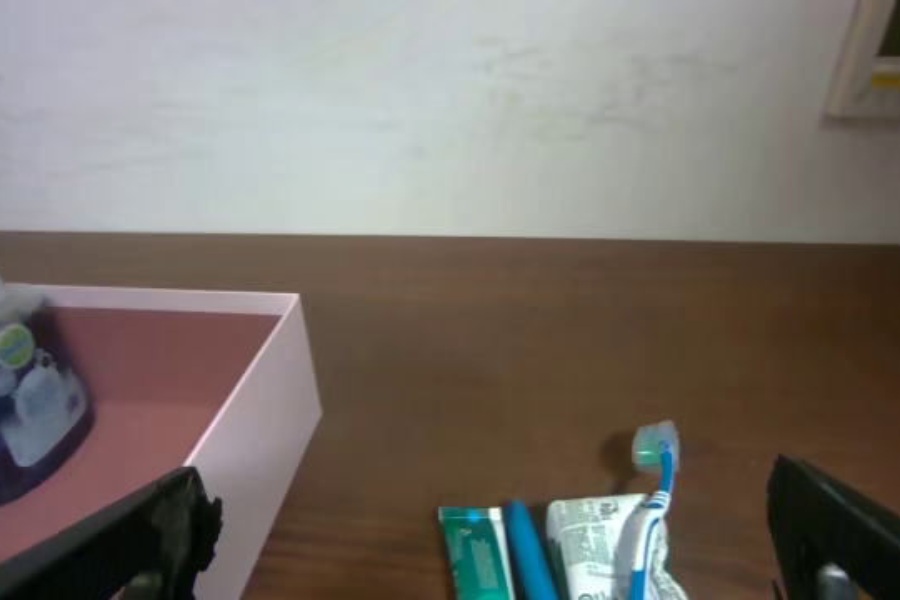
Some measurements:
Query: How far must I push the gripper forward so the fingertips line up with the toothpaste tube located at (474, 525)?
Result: Approx. 13.1cm.
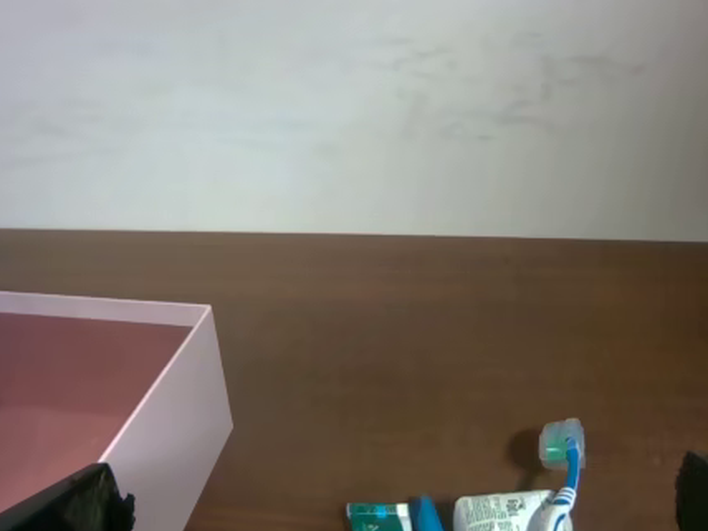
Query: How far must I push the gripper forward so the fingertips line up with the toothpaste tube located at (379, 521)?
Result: Approx. 13.1cm.
